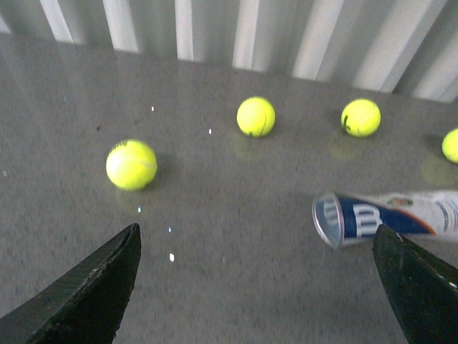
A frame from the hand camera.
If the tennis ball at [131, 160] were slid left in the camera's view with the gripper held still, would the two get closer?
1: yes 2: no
2

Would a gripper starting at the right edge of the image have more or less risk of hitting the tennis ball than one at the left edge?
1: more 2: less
2

